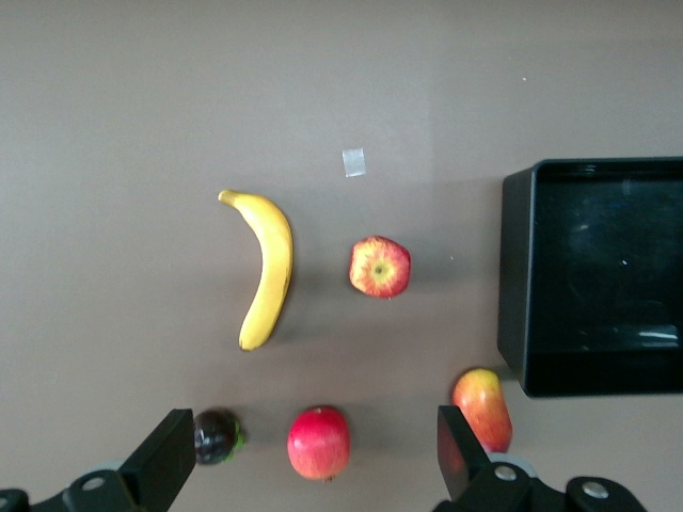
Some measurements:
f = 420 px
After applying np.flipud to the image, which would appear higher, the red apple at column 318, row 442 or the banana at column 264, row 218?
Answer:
the red apple
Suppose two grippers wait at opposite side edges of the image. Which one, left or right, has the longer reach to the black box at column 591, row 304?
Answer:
left
